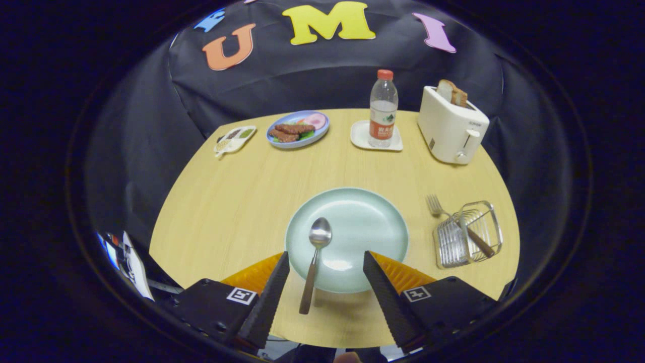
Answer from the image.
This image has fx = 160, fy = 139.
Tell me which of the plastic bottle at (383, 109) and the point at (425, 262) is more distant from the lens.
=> The plastic bottle at (383, 109)
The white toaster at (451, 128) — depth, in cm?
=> 25.0 cm
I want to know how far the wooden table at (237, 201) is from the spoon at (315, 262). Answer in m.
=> 0.248 m
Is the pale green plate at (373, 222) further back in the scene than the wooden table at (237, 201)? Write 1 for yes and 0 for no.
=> 0
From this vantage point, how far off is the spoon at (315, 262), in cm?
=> 21.9 cm
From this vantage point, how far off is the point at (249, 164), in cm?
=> 42.5 cm
